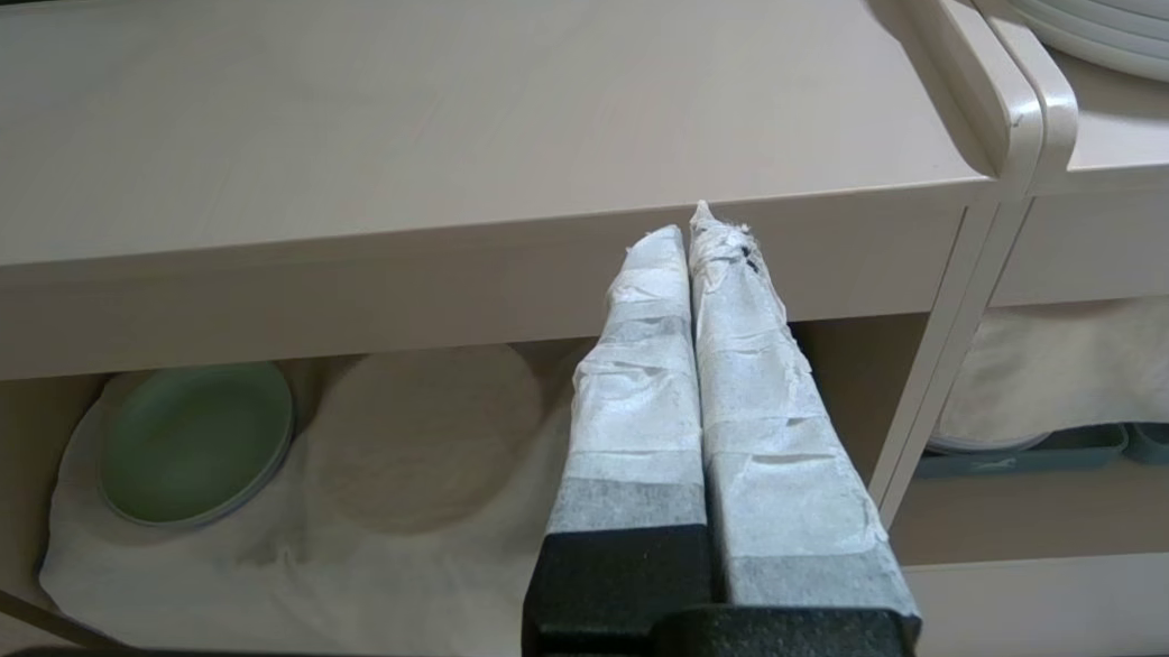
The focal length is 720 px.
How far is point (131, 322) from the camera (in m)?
0.336
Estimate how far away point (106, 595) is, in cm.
67.4
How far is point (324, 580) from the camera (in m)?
0.657
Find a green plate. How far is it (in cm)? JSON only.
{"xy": [199, 429], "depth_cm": 73.4}
